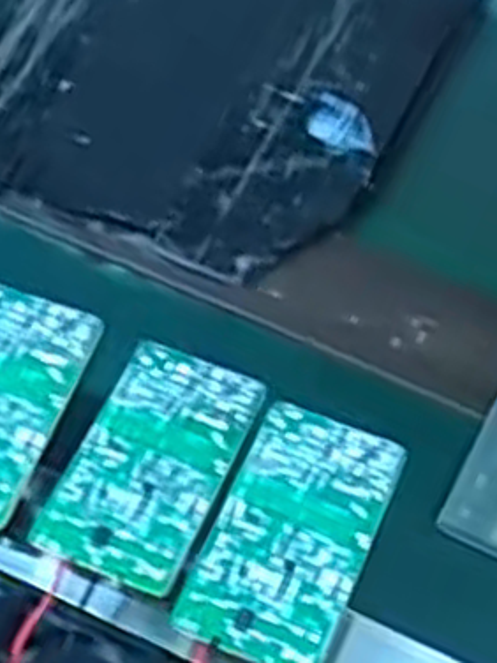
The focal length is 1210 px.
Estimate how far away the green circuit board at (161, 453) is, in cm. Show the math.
Endpoints: (201, 358), (94, 572)
Actual size ≈ 6.1 cm
Size in the image = √((201 - 94)² + (572 - 358)²) = 239 px
Depth = focal length · actual size / size in the image = 1210 · 6.1 / 239 = 30.9 cm
